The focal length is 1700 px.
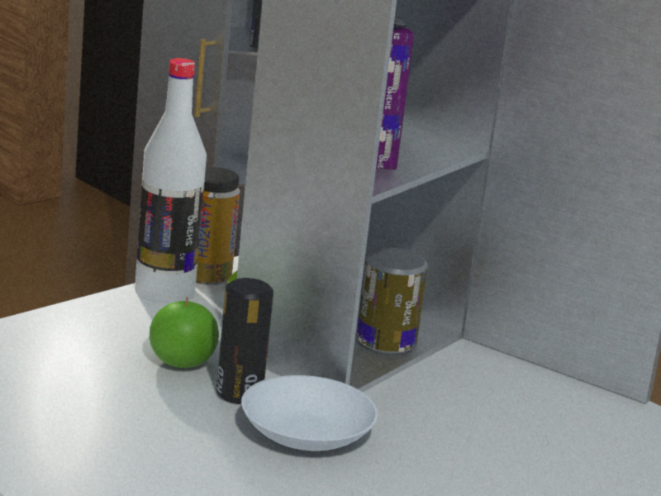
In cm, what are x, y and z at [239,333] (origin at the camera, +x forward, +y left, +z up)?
(185.0, 10.0, -9.3)

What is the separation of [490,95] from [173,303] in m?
0.442

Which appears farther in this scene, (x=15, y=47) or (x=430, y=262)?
(x=15, y=47)

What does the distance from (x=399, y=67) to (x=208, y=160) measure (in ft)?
5.534

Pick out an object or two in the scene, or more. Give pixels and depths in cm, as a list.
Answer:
- jar (218,226): 214.1 cm
- bottle (172,197): 205.7 cm

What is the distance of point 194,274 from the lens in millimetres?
2125

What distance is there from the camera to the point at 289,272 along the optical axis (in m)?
1.913

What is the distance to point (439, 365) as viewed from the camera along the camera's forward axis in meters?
2.031

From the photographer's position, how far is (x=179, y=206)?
2.064 metres

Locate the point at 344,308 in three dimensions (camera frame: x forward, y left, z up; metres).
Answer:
(1.879, -0.015, -0.067)

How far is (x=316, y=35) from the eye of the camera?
1.808 m

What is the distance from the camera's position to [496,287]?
2060 millimetres

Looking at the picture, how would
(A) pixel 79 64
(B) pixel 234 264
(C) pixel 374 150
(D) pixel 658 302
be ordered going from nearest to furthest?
(C) pixel 374 150 → (D) pixel 658 302 → (B) pixel 234 264 → (A) pixel 79 64

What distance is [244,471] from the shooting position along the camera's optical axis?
1.752 meters

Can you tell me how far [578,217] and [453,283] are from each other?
197 mm

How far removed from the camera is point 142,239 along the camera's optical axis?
6.876 ft

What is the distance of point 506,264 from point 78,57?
373.5 cm

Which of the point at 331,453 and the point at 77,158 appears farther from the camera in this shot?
the point at 77,158
